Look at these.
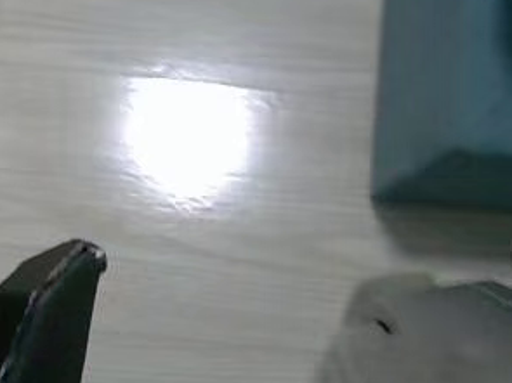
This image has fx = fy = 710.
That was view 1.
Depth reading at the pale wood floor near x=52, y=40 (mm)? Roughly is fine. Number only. 553
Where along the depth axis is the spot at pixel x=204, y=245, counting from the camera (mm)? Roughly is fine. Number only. 530
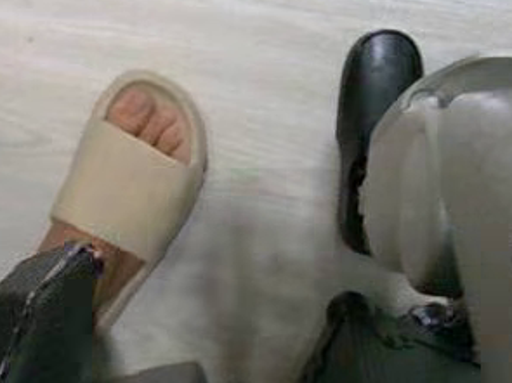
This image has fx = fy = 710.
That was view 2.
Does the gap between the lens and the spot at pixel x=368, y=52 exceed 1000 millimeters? No.
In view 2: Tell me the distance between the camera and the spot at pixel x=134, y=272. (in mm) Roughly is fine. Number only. 615
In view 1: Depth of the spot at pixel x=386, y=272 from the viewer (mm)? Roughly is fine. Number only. 529
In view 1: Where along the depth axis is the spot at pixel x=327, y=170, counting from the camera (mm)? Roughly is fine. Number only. 543
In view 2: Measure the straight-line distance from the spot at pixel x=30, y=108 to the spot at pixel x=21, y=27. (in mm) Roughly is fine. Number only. 69
